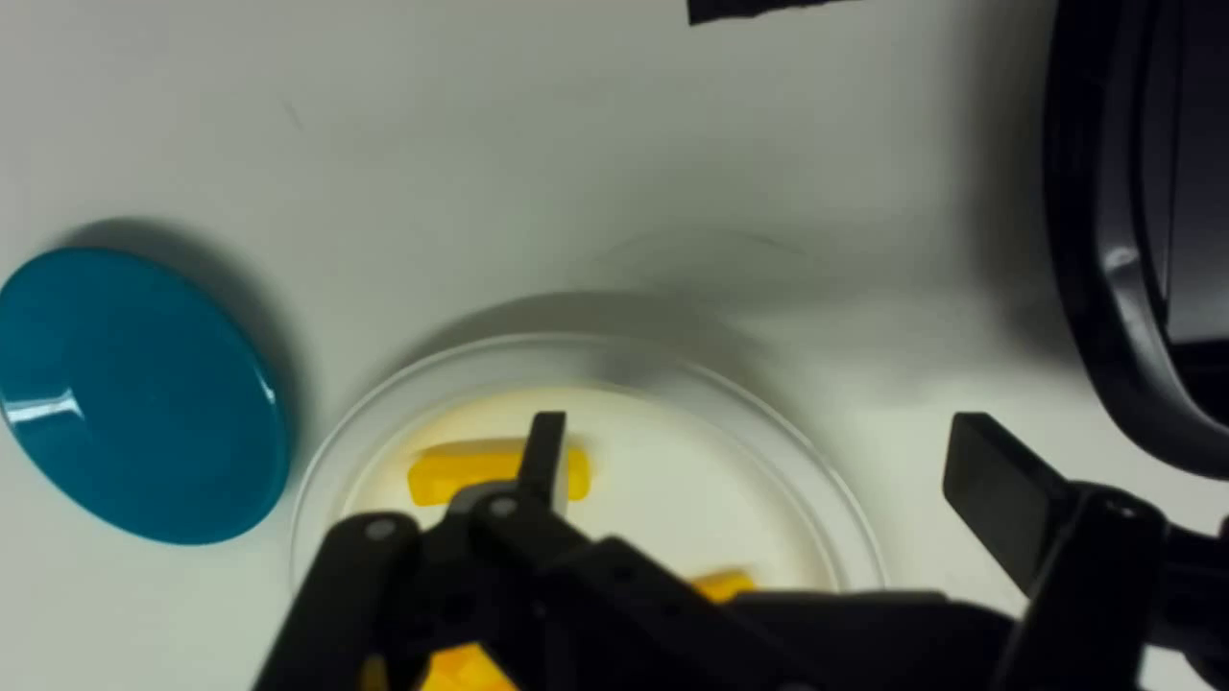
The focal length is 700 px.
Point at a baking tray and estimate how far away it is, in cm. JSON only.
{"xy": [1095, 221], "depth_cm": 13.6}
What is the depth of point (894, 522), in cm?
19.7
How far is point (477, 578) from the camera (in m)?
0.113
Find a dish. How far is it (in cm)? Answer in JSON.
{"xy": [144, 393], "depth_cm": 21.5}
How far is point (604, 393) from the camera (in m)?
0.196
